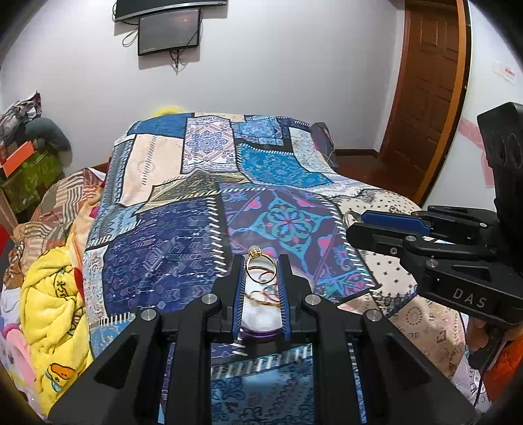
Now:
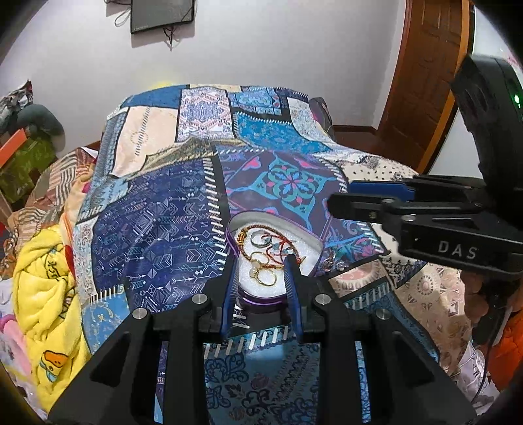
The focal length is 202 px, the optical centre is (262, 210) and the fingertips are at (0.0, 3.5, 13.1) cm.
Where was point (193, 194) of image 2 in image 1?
[197, 233]
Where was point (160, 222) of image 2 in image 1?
[168, 259]
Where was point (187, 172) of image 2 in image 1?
[192, 212]
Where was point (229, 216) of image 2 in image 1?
[231, 256]
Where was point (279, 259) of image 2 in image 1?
[275, 297]
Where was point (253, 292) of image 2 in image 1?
[251, 326]
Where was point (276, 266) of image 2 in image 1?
[272, 303]
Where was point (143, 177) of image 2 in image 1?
[151, 213]
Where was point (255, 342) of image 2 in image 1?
[252, 367]
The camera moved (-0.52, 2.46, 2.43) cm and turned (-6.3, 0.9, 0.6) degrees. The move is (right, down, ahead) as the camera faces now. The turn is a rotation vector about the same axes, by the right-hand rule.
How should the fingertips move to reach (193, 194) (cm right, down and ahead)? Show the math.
In image 1: (197, 233)
Lens distortion: too large to triangulate
Estimated depth ≈ 25.1 cm
Right of the camera ≈ -9.1 cm
Down from the camera ≈ -2.2 cm
Offset = (right, down, depth) − fingertips = (-9.1, -2.2, 25.1) − (0.0, 3.5, 13.1) = (-9.1, -5.7, 12.0) cm
Between the fingers? no
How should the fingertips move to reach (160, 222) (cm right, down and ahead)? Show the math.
In image 1: (168, 259)
Lens distortion: too large to triangulate
Estimated depth ≈ 21.6 cm
Right of the camera ≈ -12.0 cm
Down from the camera ≈ 1.4 cm
Offset = (right, down, depth) − fingertips = (-12.0, 1.4, 21.6) − (0.0, 3.5, 13.1) = (-12.0, -2.1, 8.5) cm
Between the fingers? no
